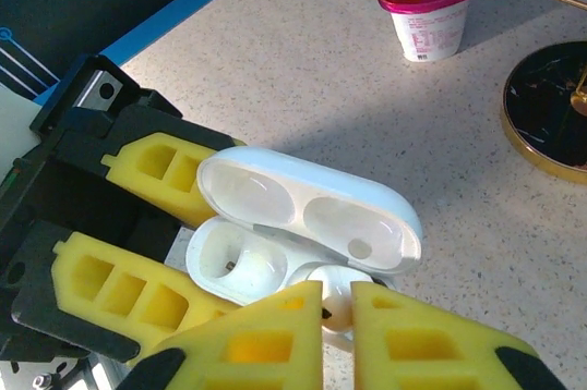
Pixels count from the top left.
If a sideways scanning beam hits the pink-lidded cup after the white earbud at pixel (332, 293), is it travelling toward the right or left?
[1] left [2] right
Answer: [2]
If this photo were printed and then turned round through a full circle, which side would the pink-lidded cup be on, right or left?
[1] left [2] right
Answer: [2]
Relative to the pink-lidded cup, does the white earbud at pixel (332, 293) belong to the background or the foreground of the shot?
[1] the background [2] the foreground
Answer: [2]
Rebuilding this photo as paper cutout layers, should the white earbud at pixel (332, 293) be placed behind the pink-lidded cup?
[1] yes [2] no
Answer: [2]
